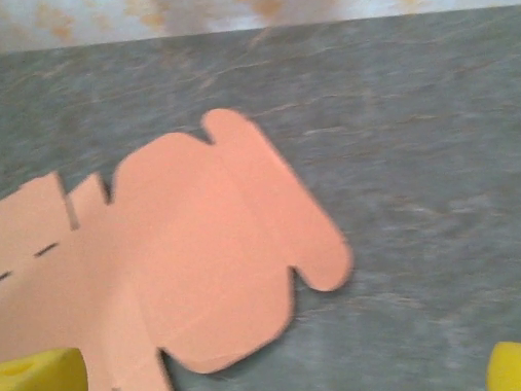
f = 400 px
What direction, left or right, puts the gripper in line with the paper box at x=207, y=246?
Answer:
left
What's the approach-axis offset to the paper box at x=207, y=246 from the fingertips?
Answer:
around 19 cm
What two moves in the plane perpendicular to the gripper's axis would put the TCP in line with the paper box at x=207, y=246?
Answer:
left 6 cm, then down 8 cm
